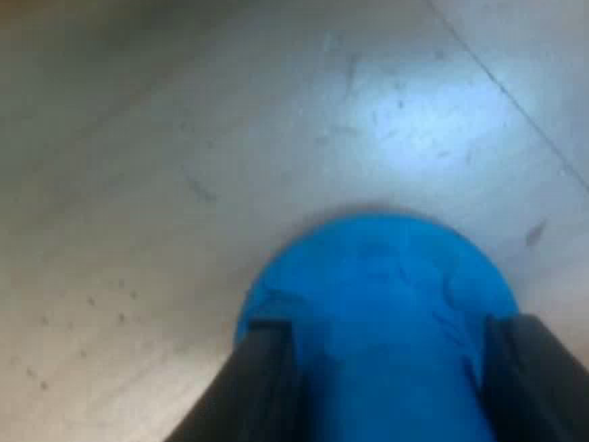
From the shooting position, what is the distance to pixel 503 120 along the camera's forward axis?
141 millimetres

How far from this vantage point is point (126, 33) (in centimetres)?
13.6

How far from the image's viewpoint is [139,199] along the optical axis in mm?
141

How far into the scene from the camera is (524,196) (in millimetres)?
144

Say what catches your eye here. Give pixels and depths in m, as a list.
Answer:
- desk (184,100): 0.138 m
- blue tamper (373,269): 0.122 m
- table (481,61): 0.139 m

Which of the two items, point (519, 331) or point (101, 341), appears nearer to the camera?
point (519, 331)

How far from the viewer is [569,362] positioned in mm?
99

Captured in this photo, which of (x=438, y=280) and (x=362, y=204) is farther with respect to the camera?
(x=362, y=204)

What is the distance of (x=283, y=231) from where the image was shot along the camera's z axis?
0.471 ft

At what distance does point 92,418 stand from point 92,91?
5.7cm

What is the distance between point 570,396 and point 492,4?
0.073 metres

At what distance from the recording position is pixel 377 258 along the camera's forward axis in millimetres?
124

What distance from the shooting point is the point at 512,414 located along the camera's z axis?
100 millimetres

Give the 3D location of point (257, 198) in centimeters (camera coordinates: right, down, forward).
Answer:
(-0.6, -0.4, 14.2)

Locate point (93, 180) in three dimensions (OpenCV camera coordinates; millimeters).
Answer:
(-33, -7, 140)

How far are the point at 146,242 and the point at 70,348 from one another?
0.023m

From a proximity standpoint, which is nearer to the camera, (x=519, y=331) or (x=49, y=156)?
(x=519, y=331)

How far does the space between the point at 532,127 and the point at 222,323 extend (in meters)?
0.065
